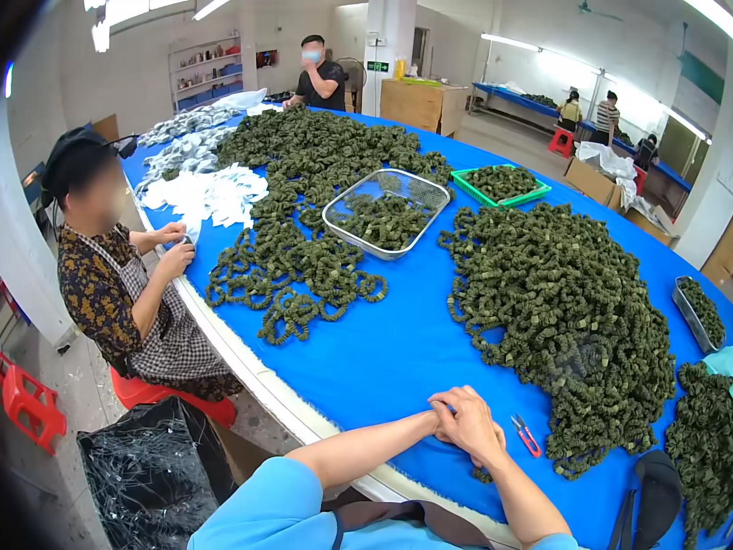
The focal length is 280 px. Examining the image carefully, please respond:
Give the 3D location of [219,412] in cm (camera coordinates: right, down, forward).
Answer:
(-63.7, 58.1, 97.8)

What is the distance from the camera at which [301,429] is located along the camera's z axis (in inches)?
16.98

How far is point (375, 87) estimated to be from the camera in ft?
10.46

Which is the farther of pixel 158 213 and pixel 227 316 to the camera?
pixel 158 213

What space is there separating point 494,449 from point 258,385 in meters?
0.43

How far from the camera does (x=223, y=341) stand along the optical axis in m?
0.55

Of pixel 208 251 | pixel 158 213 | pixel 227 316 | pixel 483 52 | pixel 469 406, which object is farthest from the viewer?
pixel 483 52

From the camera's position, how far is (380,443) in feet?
1.22

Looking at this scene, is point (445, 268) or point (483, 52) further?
point (483, 52)

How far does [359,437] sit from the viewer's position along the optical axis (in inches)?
14.79

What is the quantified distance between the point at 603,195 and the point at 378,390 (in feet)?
9.64

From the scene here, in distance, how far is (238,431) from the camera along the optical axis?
1.05 meters

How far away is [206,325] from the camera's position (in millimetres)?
571

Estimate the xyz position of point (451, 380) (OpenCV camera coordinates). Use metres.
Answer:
(0.160, 0.204, 0.498)

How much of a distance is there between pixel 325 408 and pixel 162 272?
531mm

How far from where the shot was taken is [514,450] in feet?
1.34

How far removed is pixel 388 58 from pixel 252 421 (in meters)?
4.01

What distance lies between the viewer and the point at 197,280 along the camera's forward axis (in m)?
0.68

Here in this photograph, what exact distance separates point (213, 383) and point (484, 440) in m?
0.94

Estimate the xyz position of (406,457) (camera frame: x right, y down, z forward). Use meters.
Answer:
(0.059, 0.305, 0.395)

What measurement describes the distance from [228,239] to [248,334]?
39.7 cm

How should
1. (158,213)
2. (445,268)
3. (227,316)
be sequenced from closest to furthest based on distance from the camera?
(227,316) < (445,268) < (158,213)
